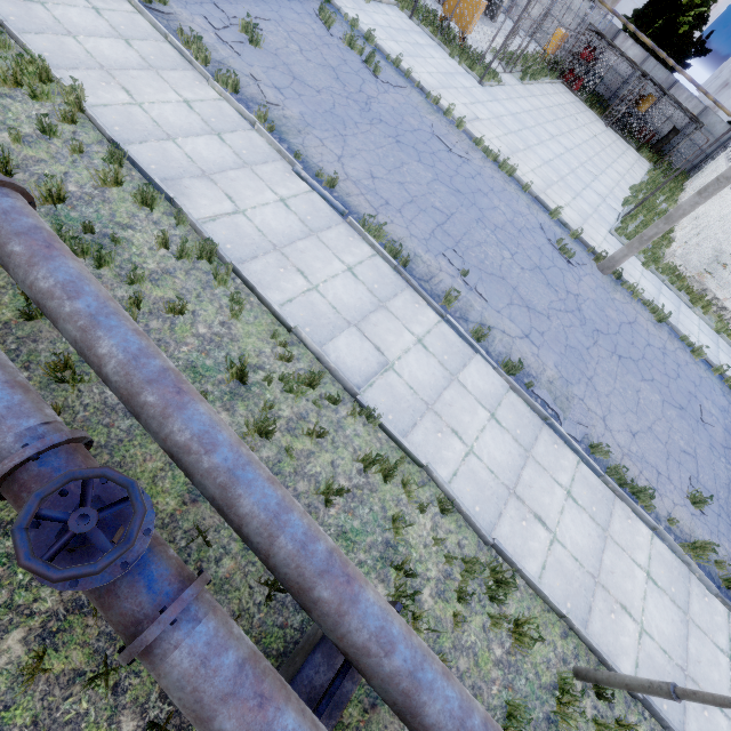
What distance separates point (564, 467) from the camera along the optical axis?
716 cm

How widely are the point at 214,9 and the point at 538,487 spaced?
47.6 ft

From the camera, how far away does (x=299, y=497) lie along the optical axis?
4754 millimetres

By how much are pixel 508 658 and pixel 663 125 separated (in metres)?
38.2

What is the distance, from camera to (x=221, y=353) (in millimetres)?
5262

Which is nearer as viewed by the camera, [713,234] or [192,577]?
[192,577]

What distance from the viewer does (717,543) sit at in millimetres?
8078

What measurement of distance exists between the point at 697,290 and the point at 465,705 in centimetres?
1885

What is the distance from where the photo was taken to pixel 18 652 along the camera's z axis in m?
3.14

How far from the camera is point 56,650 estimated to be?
324cm

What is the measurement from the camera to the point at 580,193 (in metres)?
16.1

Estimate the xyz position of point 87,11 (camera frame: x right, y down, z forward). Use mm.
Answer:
(-5873, -7465, 7719)

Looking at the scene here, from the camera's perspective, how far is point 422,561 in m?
5.04

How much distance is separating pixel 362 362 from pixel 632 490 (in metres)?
6.29

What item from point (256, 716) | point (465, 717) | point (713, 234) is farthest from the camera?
point (713, 234)

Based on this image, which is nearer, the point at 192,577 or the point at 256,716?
the point at 256,716

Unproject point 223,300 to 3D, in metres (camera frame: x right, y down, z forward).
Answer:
(-2.22, -1.01, 5.70)

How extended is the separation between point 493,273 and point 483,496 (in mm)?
5992

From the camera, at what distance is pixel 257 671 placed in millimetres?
2797

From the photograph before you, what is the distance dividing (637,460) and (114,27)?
14.9m

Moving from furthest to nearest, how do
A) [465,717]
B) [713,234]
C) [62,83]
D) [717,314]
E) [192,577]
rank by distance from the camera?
[717,314] → [713,234] → [62,83] → [465,717] → [192,577]

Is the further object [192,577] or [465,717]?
[465,717]

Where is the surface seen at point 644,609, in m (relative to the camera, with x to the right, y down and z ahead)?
(4.81, 4.20, 6.29)
